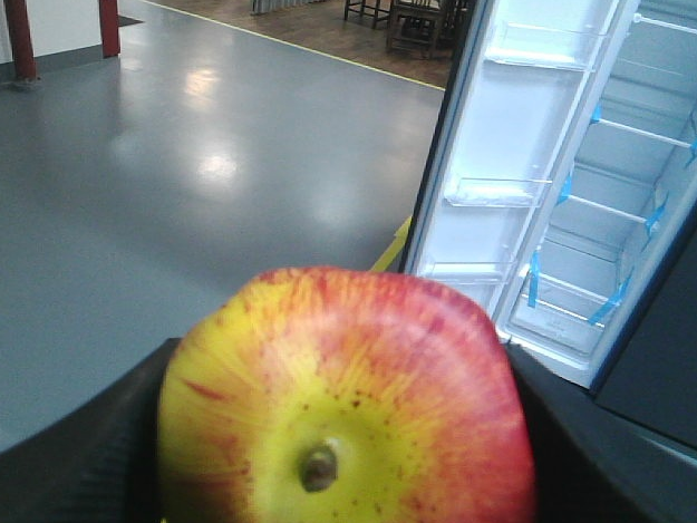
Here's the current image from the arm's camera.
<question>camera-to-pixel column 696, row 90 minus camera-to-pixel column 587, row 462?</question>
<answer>The gap is 1.68 metres.</answer>
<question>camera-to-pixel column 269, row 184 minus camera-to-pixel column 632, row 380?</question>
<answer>The gap is 1.08 metres.</answer>
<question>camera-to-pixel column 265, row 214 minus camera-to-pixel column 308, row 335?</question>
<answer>The gap is 2.47 metres.</answer>
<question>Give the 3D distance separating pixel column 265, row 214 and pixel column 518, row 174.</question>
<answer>approx 1.35 metres</answer>
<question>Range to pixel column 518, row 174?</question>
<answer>1.51 metres, roughly.</answer>
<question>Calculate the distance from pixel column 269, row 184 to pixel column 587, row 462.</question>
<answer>Just about 2.80 metres.</answer>
